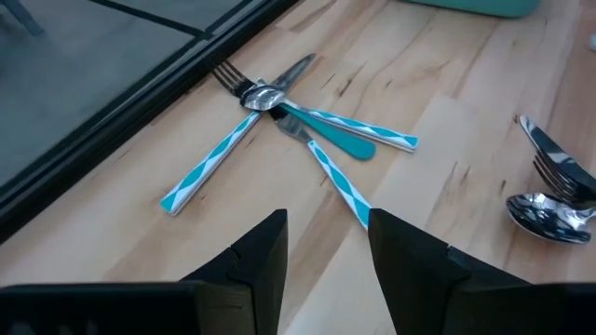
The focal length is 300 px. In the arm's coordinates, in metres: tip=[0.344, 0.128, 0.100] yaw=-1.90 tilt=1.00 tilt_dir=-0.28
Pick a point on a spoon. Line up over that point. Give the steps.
Spoon: at (545, 217)
Where the gripper would land: (329, 298)
Error right in the image ≈ 0.141 m
Error up in the image ≈ 0.041 m
Image right, in the arm's axes = (cos(yaw), sin(yaw)) = (cos(-1.90), sin(-1.90)) = (-0.323, -0.946)
Image up, in the arm's axes = (-sin(yaw), cos(yaw)) = (0.946, -0.323)
Move = error right * image right + error up * image up = 0.141 * (-0.323, -0.946) + 0.041 * (0.946, -0.323) = (-0.007, -0.147) m
Target = tip + move = (0.344, 0.128) + (-0.007, -0.147) = (0.337, -0.019) m
Length of the move = sqrt((-0.007)^2 + (-0.147)^2) = 0.147 m
Lined up to begin with (within 0.02 m)? 0.147 >= 0.02, so no
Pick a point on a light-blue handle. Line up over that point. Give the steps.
Light-blue handle: at (358, 205)
Where the gripper would land: (329, 298)
Error right in the image ≈ 0.025 m
Error up in the image ≈ 0.062 m
Image right, in the arm's axes = (cos(yaw), sin(yaw)) = (cos(-1.90), sin(-1.90)) = (-0.323, -0.946)
Image up, in the arm's axes = (-sin(yaw), cos(yaw)) = (0.946, -0.323)
Move = error right * image right + error up * image up = 0.025 * (-0.323, -0.946) + 0.062 * (0.946, -0.323) = (0.051, -0.044) m
Target = tip + move = (0.344, 0.128) + (0.051, -0.044) = (0.395, 0.084) m
Length of the move = sqrt(0.051^2 + (-0.044)^2) = 0.067 m
Lined up to begin with (within 0.02 m)? 0.067 >= 0.02, so no
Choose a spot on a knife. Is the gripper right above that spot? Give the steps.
Knife: at (179, 195)
Where the gripper would land: (329, 298)
Error right in the image ≈ -0.114 m
Error up in the image ≈ 0.076 m
Image right, in the arm's axes = (cos(yaw), sin(yaw)) = (cos(-1.90), sin(-1.90)) = (-0.323, -0.946)
Image up, in the arm's axes = (-sin(yaw), cos(yaw)) = (0.946, -0.323)
Move = error right * image right + error up * image up = -0.114 * (-0.323, -0.946) + 0.076 * (0.946, -0.323) = (0.109, 0.083) m
Target = tip + move = (0.344, 0.128) + (0.109, 0.083) = (0.453, 0.211) m
Length of the move = sqrt(0.109^2 + 0.083^2) = 0.137 m
Lined up (within 0.02 m)? 0.137 >= 0.02, so no
